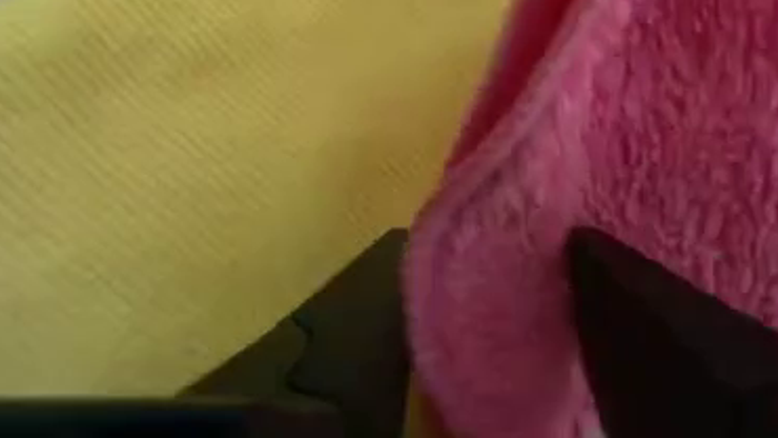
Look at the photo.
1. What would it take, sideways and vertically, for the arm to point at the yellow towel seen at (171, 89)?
5.1 cm to the left and 2.6 cm up.
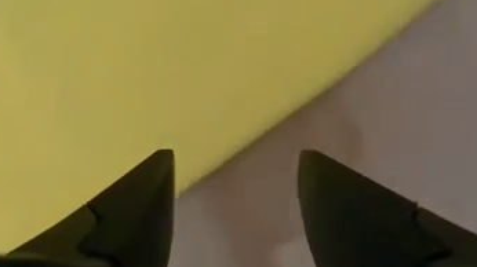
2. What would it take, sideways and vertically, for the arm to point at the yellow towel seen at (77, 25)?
5.9 cm to the left and 2.3 cm up.
